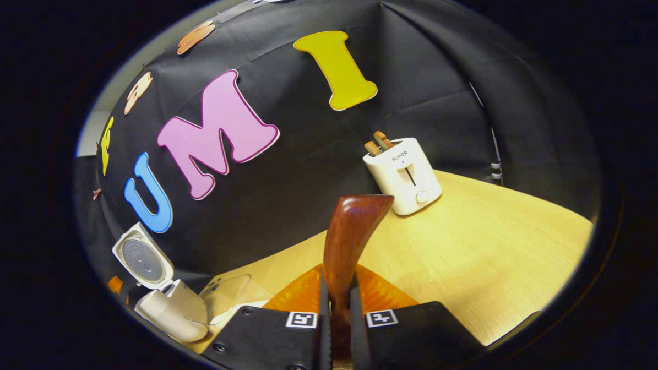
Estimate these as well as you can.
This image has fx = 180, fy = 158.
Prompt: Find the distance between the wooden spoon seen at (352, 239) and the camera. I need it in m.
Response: 0.084 meters

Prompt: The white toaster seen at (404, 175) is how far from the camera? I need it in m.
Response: 0.336 meters

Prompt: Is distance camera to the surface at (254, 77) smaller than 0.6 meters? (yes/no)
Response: Yes

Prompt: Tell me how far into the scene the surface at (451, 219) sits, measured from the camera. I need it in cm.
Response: 27.7 centimeters

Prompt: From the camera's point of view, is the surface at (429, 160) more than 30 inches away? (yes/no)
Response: No

